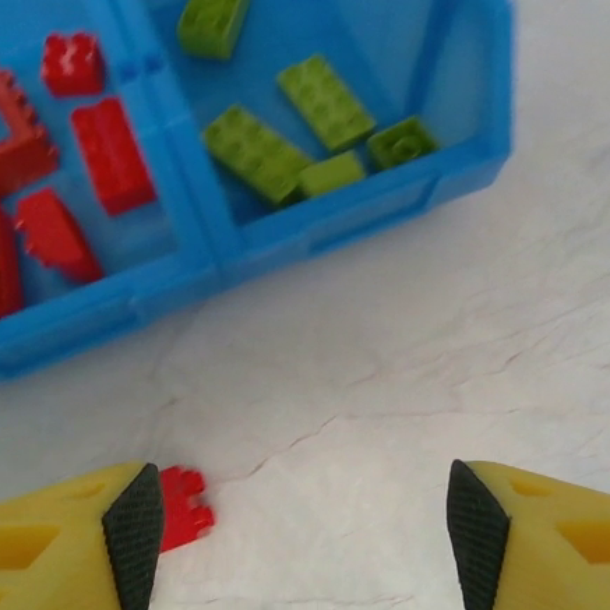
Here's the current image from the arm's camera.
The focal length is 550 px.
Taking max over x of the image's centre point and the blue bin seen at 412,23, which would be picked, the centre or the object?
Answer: The object.
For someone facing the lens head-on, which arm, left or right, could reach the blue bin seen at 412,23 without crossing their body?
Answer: Left.
